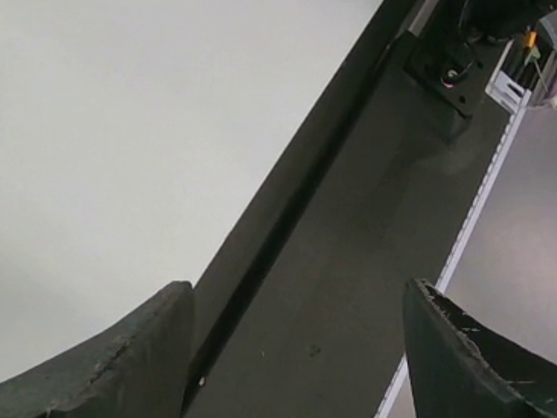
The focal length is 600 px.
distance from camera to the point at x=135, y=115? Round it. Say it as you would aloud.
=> thirty-seven centimetres
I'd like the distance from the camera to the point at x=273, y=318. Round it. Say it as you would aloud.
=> thirty-eight centimetres
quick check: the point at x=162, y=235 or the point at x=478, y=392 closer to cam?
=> the point at x=478, y=392
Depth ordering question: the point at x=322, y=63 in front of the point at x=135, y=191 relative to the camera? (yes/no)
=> no
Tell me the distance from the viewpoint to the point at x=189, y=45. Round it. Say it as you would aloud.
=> forty centimetres
